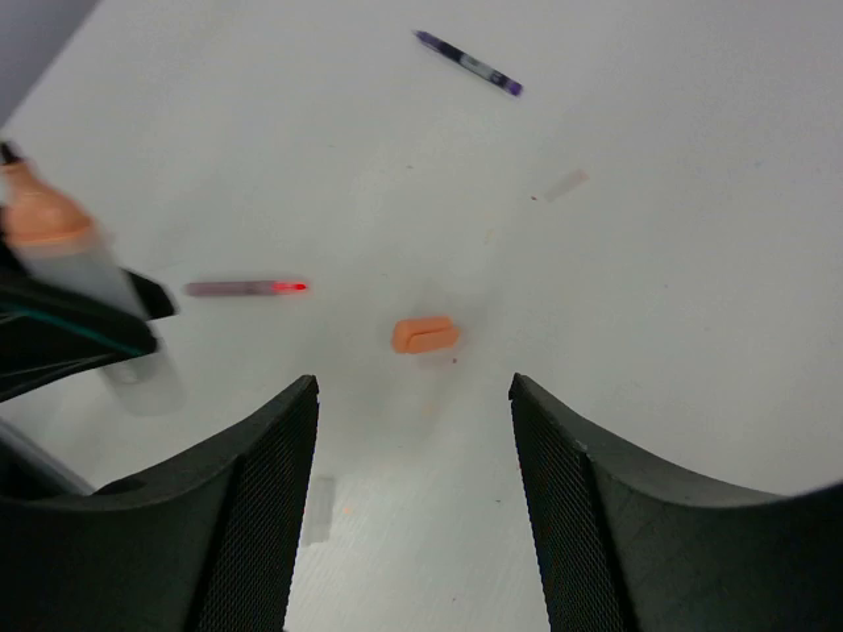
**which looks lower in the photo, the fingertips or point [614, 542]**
point [614, 542]

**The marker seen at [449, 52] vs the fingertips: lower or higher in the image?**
higher

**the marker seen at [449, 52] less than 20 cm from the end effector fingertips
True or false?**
false

